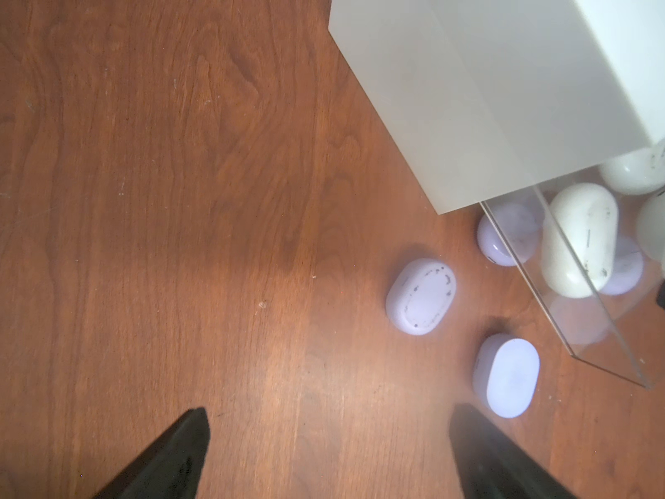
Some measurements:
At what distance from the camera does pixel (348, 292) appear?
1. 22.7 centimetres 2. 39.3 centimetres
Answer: 1. 22.7 centimetres
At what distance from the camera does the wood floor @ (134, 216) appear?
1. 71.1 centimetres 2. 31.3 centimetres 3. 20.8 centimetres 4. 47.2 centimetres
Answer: 3. 20.8 centimetres
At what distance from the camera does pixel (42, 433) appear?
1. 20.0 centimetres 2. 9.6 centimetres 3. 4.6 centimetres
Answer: 1. 20.0 centimetres
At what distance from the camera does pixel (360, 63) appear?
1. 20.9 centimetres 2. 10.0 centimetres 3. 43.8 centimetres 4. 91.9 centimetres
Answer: 1. 20.9 centimetres
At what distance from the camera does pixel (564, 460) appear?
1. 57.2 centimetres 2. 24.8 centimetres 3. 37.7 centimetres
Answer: 2. 24.8 centimetres
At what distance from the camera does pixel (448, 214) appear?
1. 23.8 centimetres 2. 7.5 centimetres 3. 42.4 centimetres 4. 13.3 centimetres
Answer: 1. 23.8 centimetres
